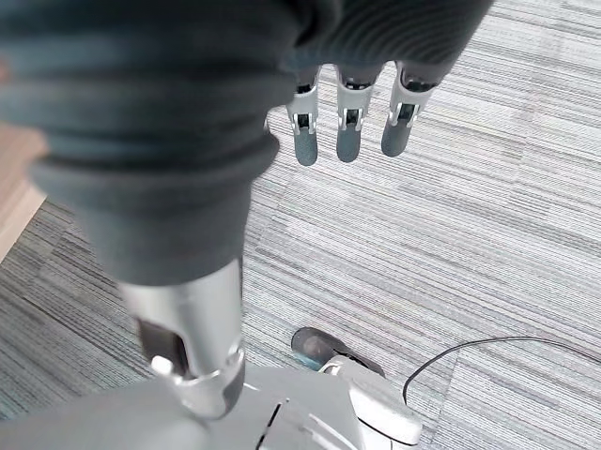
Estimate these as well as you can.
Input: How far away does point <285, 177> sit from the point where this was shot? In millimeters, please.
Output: The estimated depth of point <285, 177> from the camera is 688 millimeters.
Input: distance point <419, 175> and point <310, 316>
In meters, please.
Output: Point <419, 175> and point <310, 316> sit about 0.385 meters from each other.
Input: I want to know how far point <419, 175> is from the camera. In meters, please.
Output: From the lens, point <419, 175> is about 0.648 meters away.
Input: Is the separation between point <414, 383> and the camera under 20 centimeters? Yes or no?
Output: no
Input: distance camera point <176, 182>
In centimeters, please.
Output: From the viewpoint of this photo, point <176, 182> is 5.0 centimeters away.
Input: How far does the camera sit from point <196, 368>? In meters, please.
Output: The range from the camera to point <196, 368> is 0.075 meters.
